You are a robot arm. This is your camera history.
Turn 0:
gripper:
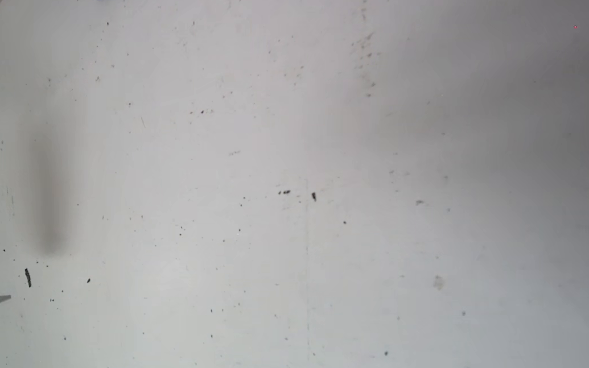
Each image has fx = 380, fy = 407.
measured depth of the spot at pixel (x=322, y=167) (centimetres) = 19
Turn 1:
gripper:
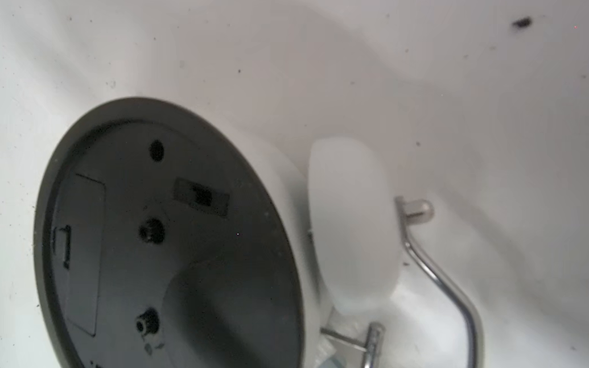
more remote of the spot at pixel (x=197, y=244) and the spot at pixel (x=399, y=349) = spot at pixel (x=399, y=349)
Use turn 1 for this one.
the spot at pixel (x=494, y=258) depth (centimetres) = 13
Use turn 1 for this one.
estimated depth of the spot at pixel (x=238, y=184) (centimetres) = 10
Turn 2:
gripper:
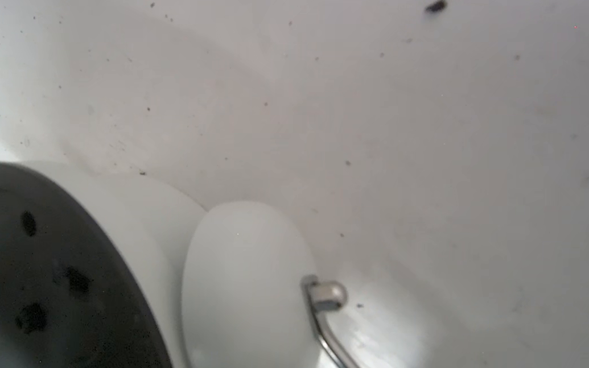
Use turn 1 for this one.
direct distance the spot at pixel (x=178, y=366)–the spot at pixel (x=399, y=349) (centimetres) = 8
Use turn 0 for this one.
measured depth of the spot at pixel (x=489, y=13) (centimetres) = 15
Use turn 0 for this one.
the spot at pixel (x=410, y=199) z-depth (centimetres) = 16
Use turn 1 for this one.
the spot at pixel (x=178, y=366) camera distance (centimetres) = 12
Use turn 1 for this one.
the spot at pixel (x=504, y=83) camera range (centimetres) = 13
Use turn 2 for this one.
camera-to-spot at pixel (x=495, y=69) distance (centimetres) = 10
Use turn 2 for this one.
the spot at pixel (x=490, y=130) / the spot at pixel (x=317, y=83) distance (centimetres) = 4
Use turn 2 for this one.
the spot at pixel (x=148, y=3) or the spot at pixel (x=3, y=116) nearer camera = spot at pixel (x=148, y=3)
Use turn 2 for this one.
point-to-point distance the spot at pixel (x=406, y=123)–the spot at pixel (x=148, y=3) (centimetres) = 9
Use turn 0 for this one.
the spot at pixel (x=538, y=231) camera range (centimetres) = 14
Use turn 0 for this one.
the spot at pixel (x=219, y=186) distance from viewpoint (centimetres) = 22
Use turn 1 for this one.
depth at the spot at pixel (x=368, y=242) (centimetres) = 10
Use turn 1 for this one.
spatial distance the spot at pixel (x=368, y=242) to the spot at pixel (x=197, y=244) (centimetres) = 5
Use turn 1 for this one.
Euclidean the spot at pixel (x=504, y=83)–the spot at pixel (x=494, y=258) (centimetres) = 5
